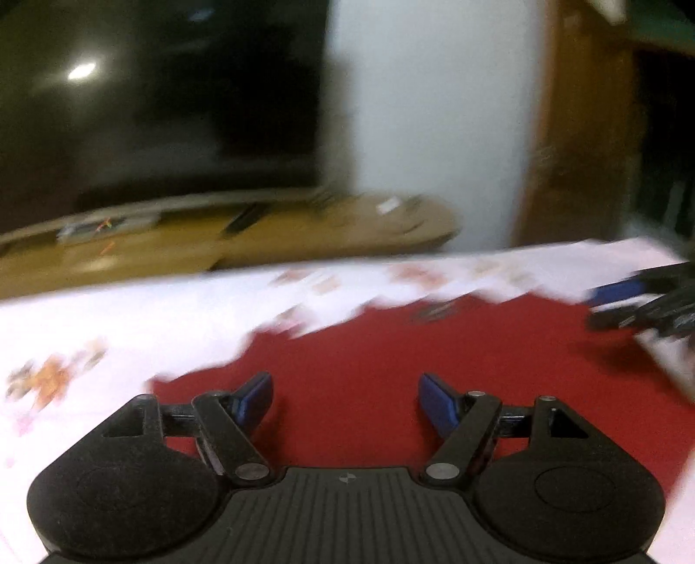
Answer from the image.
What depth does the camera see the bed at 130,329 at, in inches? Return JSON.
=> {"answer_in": 9.2}
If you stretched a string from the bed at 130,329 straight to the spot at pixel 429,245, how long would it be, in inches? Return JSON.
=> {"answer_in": 26.3}
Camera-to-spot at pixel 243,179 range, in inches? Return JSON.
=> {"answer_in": 26.5}
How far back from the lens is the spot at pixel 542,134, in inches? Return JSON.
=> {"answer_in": 39.9}
